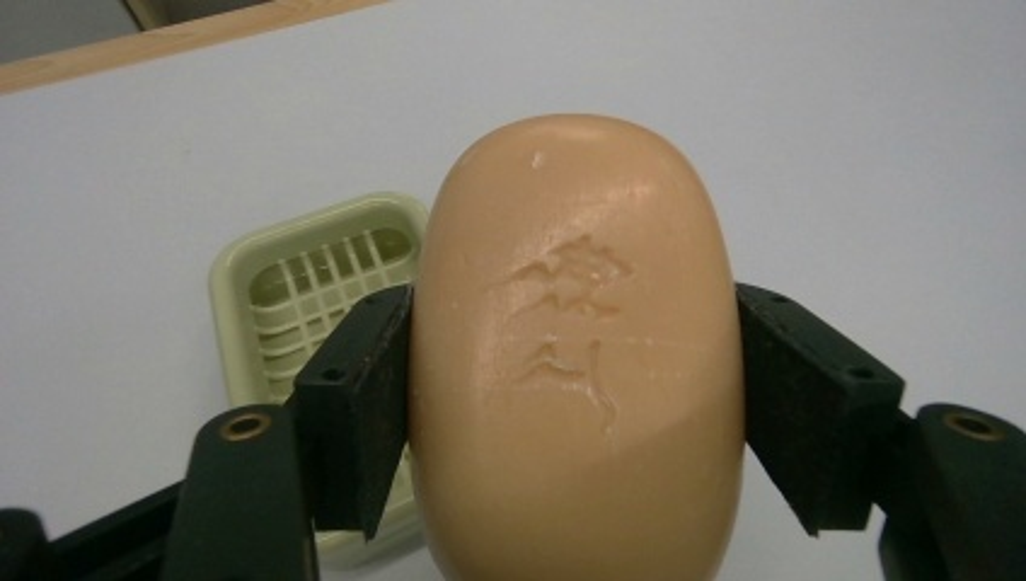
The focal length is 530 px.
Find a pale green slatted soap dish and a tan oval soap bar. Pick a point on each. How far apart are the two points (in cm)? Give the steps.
Pale green slatted soap dish: pixel (289, 277), depth ≈ 20.7 cm
Tan oval soap bar: pixel (579, 405), depth ≈ 7.3 cm
Offset across the image ≈ 10.0 cm
Depth offset = 20.7 - 7.3 = 13.4 cm
Distance = sqrt(offset across the image^2 + depth offset^2) = sqrt(10.0^2 + 13.4^2) = 16.7 cm
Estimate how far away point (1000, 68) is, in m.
0.313
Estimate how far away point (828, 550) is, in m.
0.173
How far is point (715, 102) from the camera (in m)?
0.293
